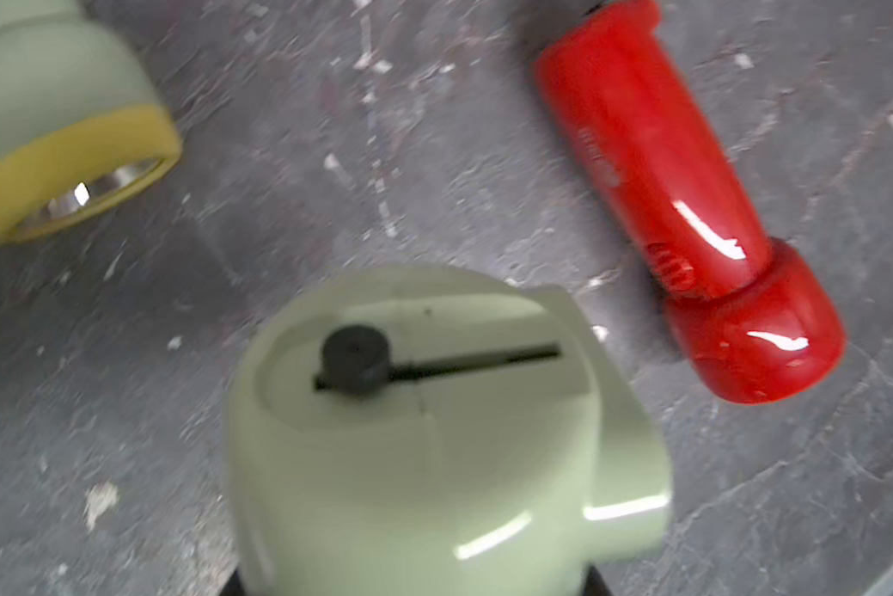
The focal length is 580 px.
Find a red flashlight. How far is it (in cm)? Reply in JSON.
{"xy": [755, 324], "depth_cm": 16.9}
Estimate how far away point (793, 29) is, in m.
0.220
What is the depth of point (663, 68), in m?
0.166
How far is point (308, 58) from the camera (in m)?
0.173
